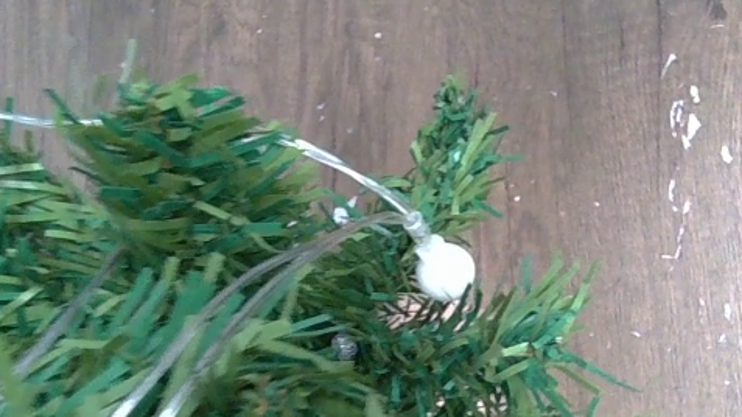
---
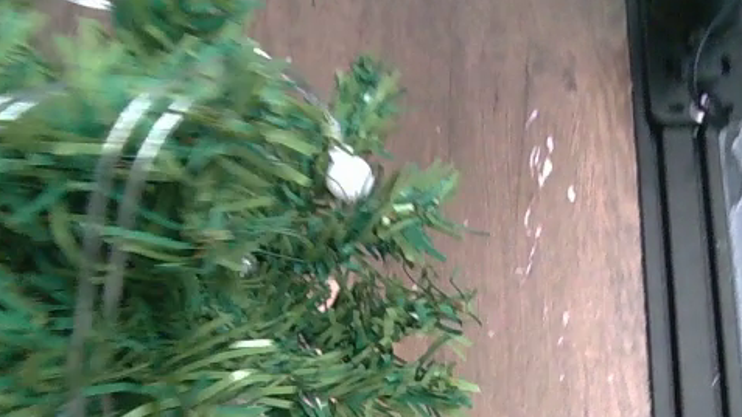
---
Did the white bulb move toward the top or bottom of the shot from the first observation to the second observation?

top

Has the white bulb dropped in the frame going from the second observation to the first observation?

yes

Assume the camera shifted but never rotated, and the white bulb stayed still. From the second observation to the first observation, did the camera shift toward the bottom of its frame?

no

